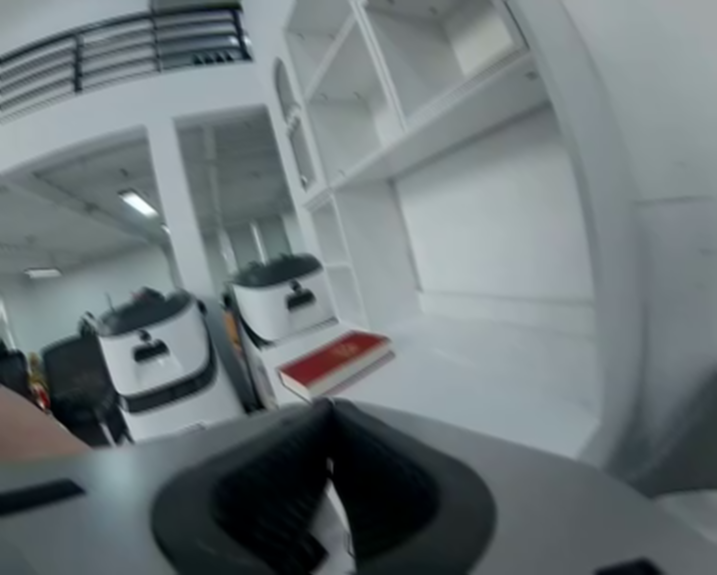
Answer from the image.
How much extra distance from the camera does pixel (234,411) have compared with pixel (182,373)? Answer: approximately 0.21 m
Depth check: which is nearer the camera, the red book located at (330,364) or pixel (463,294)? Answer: the red book located at (330,364)
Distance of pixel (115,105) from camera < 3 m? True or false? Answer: true
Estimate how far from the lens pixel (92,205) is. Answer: approximately 2.66 m
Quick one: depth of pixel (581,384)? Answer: approximately 0.42 m
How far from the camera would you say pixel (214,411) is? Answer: approximately 1.27 m
